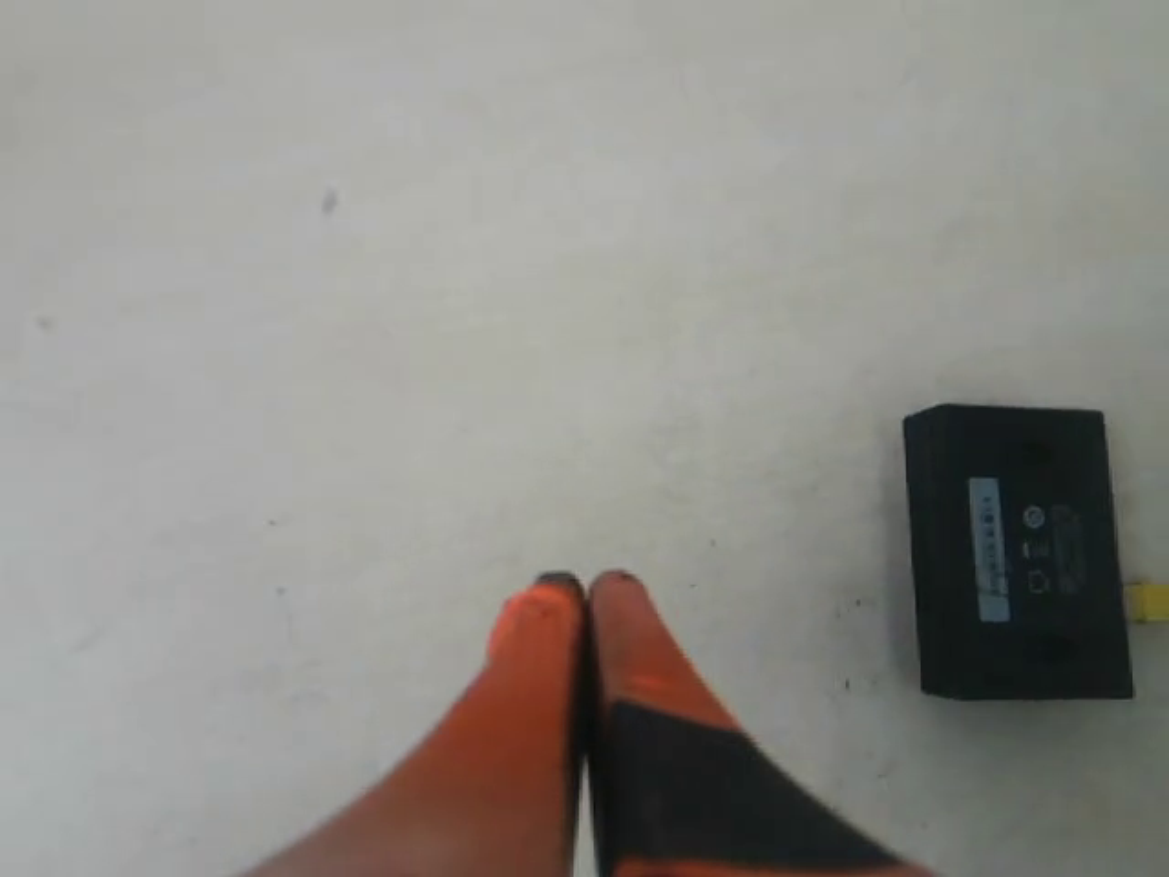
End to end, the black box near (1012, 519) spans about 8 centimetres.
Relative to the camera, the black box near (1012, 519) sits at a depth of 26 centimetres.
